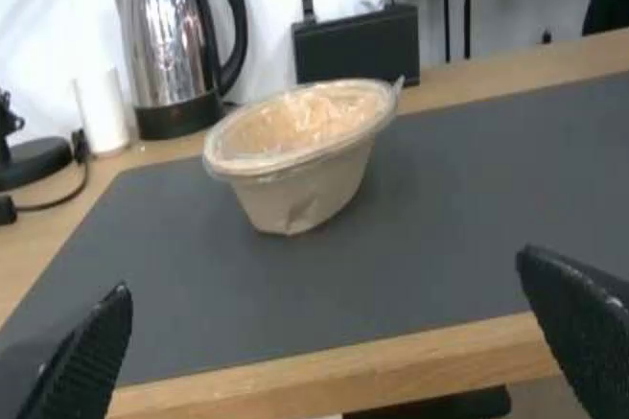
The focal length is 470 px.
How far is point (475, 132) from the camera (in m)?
0.506
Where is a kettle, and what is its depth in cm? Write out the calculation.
Position in the image: (178, 80)
Edges: (123, 38), (246, 26)
Apparent span = √((246 - 123)² + (38 - 26)²) = 124 px
Actual span ≈ 19.8 cm
Depth = focal length · actual span / apparent span = 470 · 19.8 / 124 = 75.0 cm
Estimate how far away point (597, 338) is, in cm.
9.3
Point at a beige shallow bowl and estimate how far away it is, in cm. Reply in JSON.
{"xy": [288, 129], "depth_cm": 45.1}
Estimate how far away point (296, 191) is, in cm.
34.4
